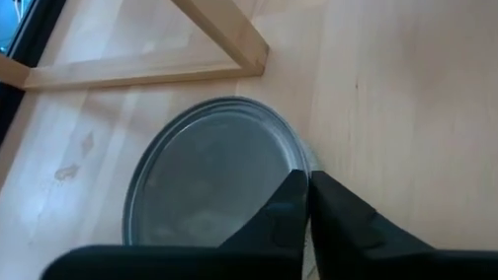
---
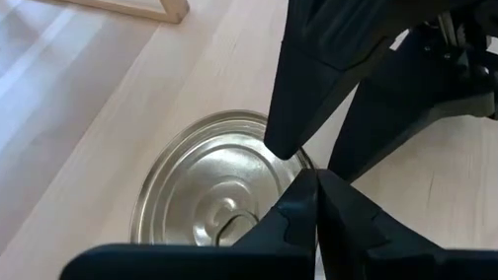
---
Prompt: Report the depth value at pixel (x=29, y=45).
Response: 266 millimeters

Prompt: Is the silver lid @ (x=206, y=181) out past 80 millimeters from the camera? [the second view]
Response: yep

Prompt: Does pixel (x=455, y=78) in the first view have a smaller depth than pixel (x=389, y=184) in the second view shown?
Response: yep

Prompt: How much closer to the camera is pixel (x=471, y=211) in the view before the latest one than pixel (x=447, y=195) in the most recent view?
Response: 59 millimeters

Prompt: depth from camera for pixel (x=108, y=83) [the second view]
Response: 235 millimeters

